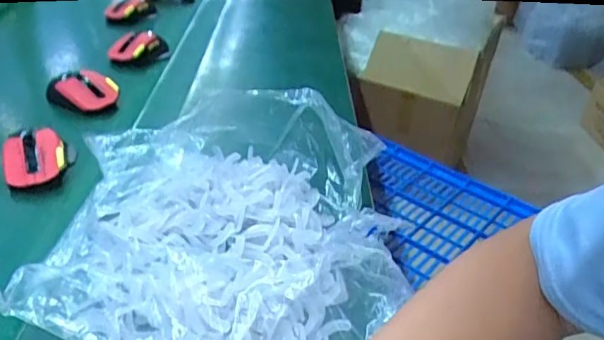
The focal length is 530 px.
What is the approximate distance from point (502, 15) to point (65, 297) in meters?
1.804

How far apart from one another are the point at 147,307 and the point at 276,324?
0.104 meters

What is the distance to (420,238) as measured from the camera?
1.001 meters

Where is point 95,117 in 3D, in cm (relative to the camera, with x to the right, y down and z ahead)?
(-30.3, -7.7, 77.5)

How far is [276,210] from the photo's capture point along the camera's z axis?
0.529 meters

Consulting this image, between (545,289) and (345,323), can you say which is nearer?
(545,289)

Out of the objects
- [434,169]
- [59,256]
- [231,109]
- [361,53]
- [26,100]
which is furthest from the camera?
[361,53]

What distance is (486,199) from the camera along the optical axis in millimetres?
1092

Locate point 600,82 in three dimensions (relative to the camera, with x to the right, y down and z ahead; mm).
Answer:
(1269, -371, 2245)

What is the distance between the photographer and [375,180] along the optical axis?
1.171 m

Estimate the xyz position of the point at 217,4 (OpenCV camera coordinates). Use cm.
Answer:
(-23.6, -46.3, 147.5)

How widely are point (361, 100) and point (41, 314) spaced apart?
1.949m

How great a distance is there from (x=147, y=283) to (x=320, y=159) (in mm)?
270

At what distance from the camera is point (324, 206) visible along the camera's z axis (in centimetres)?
57.3

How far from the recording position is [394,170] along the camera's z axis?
47.23 inches

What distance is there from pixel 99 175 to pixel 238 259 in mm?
211

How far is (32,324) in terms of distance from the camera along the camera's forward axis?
395 millimetres

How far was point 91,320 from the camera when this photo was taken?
16.11 inches

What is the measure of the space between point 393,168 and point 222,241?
75.7cm

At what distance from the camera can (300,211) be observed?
0.535 meters

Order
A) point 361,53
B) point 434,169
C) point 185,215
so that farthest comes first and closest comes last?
point 361,53, point 434,169, point 185,215
